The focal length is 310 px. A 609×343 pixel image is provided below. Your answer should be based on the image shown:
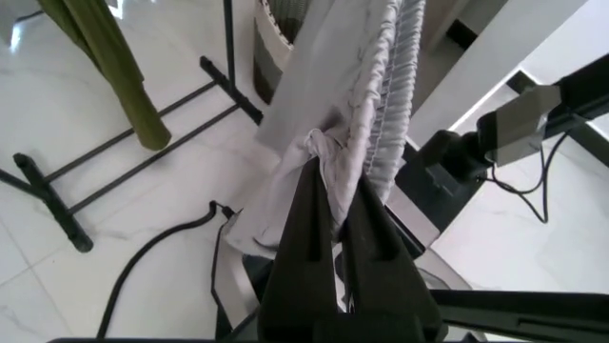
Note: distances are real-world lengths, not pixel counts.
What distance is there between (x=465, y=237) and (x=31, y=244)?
5.001 ft

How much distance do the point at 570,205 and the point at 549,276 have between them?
386mm

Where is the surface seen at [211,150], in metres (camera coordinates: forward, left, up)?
(1.148, 0.337, 0.087)

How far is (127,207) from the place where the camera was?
3.353ft

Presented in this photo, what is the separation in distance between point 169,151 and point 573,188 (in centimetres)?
180.7

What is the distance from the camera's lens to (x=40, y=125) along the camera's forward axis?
3.534 feet

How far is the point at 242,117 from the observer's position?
121.8cm

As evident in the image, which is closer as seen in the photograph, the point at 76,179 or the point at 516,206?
the point at 76,179

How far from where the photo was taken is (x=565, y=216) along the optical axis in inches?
54.77

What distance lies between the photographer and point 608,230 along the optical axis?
1411mm

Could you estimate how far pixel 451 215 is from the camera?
63.4cm

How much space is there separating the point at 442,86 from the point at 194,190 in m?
0.89

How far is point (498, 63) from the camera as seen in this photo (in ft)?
2.63

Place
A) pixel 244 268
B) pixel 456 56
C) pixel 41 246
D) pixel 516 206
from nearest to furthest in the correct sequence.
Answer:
pixel 244 268 < pixel 41 246 < pixel 516 206 < pixel 456 56

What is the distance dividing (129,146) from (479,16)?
166.8 centimetres

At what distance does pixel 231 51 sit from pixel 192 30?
443mm

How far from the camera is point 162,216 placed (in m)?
1.03

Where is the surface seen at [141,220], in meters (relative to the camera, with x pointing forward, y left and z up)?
(1.013, 0.531, -0.155)

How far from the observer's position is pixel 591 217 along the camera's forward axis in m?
1.41

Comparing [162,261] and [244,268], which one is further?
[162,261]

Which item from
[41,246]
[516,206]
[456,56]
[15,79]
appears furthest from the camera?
[456,56]

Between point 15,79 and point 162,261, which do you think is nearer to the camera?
point 162,261

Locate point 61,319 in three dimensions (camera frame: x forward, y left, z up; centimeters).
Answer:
(87.2, 68.7, -41.6)
